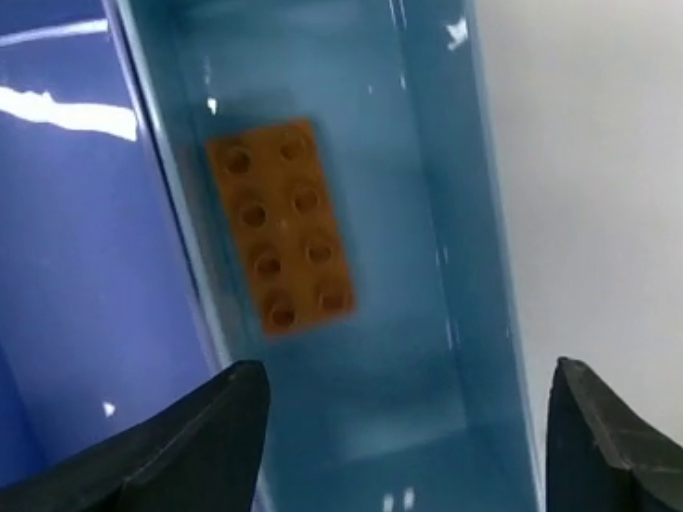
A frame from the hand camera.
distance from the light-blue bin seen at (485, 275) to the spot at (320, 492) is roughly 10.3 cm
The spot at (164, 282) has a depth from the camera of 23.7 cm.
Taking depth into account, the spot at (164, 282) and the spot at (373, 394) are 8.0 cm apart.
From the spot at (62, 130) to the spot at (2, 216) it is 3.2 cm.
